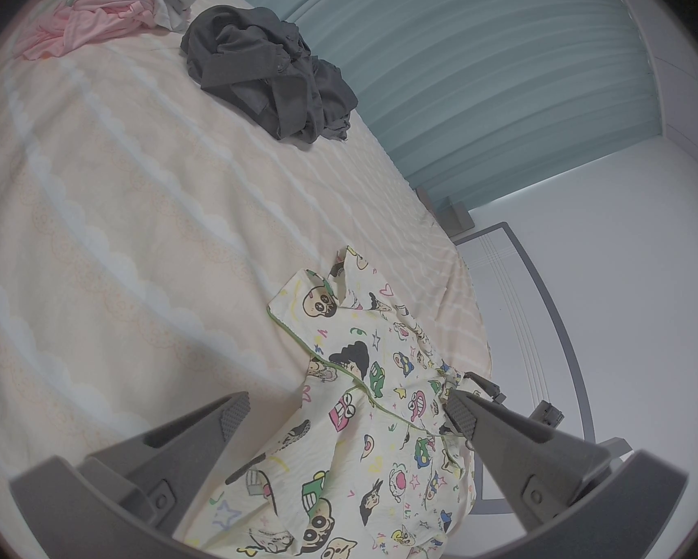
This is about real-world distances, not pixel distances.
The spot at (336,207) lies at a distance from the spot at (396,414) of about 12.7 inches.
From where the picture was taken, the spot at (209,119) is about 7.3 inches away.
From the viewpoint, the spot at (336,207) is farther than the spot at (473,430) by approximately 10.8 inches.
Between the spot at (249,141) and the spot at (422,150), the one lying at greater depth is the spot at (422,150).
The camera sees the spot at (396,414) at a depth of 9.6 inches.
The image puts the spot at (287,112) at a depth of 9.6 inches.
Measured point to point, the spot at (287,112) and the spot at (209,119) are 4.2 inches apart.
